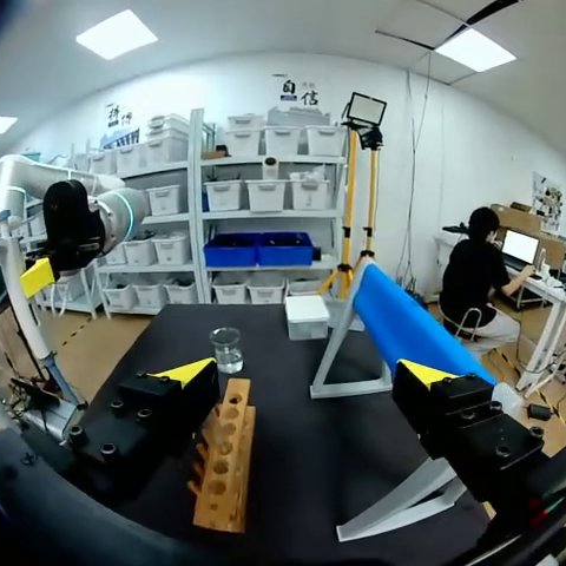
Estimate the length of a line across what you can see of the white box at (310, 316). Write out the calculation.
True span ≈ 10.8 cm
Opposite edges: (286, 318), (329, 316)
Span in the image = √((329 − 286)² + (318 − 316)²) = 43 px
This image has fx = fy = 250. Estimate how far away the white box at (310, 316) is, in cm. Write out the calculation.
Distance = focal length × true span / span in the image = 250 × 10.8 / 43 = 62.8 cm
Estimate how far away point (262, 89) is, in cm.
188.1
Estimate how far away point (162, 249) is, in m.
1.785
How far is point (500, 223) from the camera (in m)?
2.251
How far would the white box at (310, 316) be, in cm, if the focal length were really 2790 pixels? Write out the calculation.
Distance = focal length × true span / span in the image = 2790 × 10.8 / 43 = 700.7 cm
